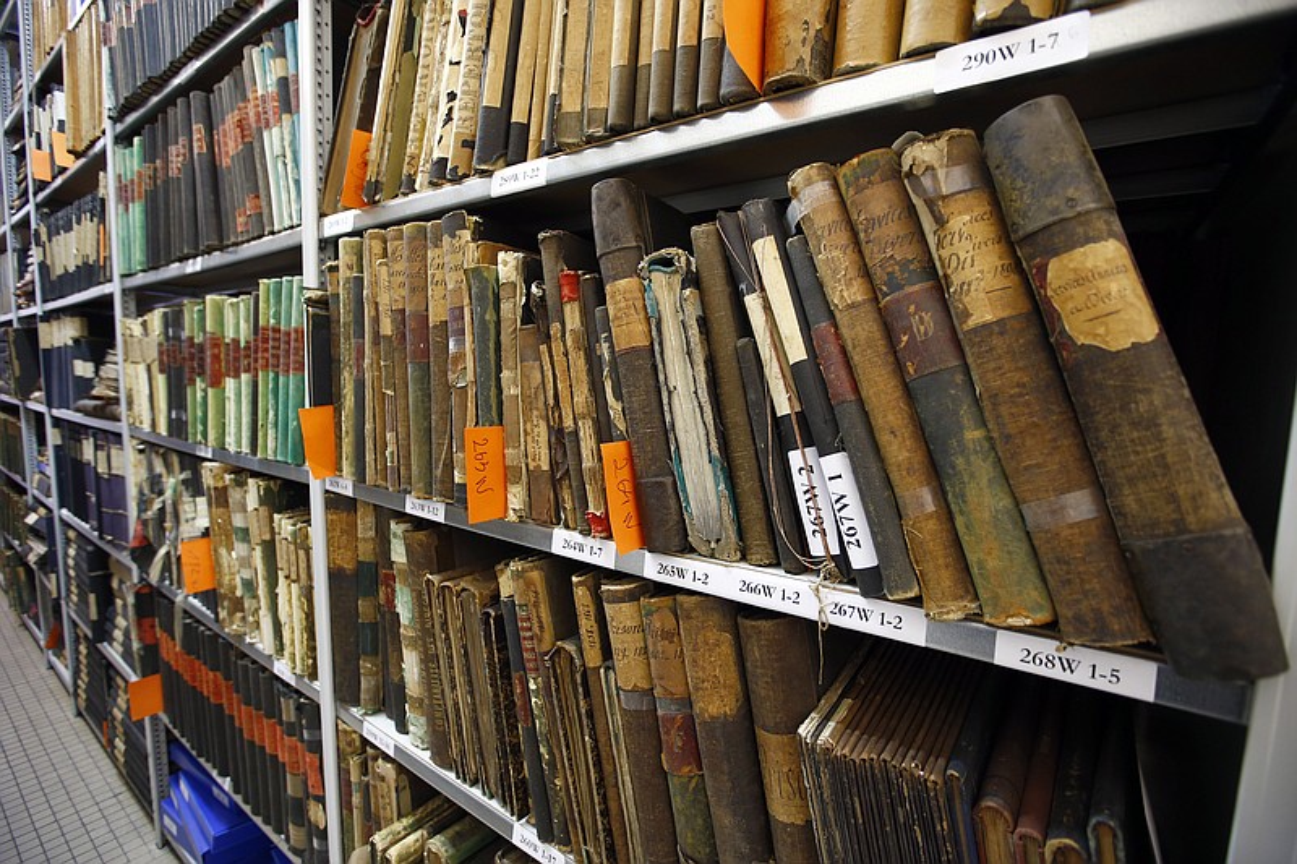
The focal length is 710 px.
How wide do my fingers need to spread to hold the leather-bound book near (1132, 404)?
approximately 6.3 cm
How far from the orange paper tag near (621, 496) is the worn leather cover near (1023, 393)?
approximately 34.7 cm
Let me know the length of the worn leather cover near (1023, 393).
approximately 33.7 cm
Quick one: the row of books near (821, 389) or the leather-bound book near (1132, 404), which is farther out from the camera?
the row of books
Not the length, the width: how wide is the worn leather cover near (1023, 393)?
approximately 5.2 cm
